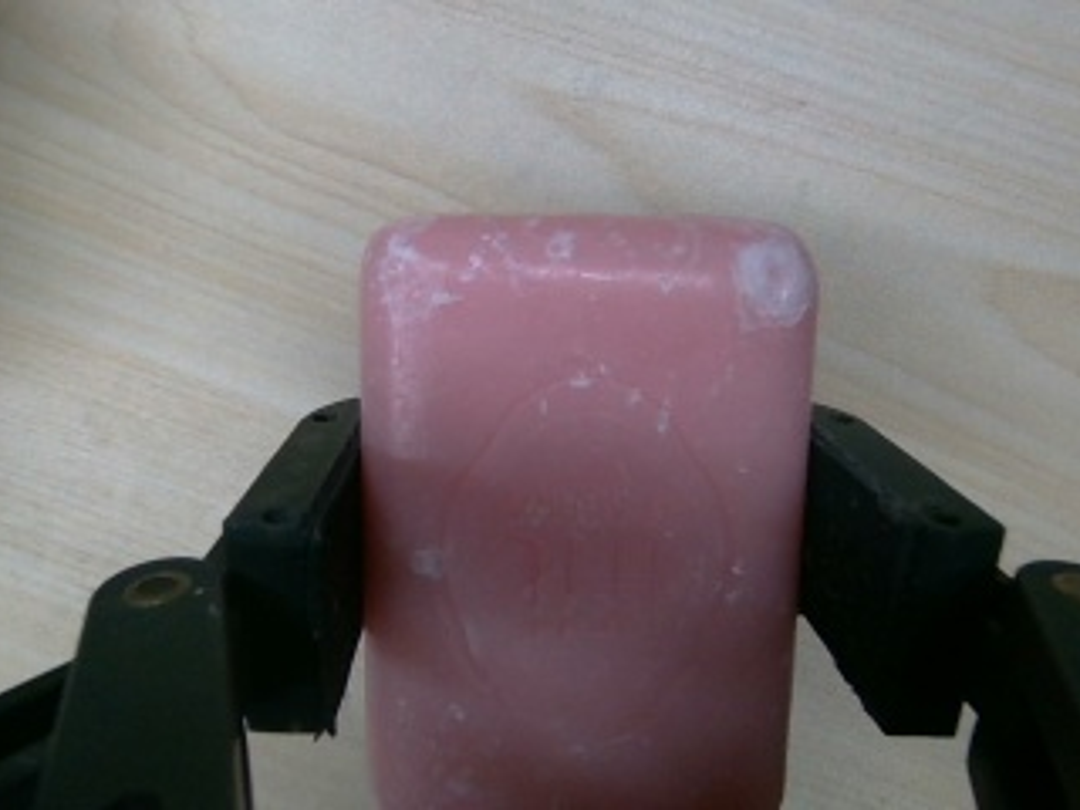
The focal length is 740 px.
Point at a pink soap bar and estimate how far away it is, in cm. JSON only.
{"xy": [585, 345], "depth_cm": 7.7}
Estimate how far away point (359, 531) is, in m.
0.086
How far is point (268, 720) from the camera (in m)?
0.075
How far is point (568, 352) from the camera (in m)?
0.077
